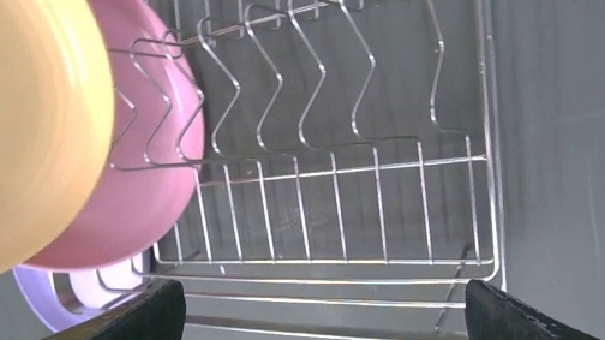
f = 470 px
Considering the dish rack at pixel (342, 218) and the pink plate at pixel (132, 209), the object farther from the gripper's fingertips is the pink plate.
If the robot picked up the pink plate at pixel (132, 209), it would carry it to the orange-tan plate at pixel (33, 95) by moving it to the left in the frame.
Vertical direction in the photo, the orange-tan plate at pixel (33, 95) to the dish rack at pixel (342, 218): down.
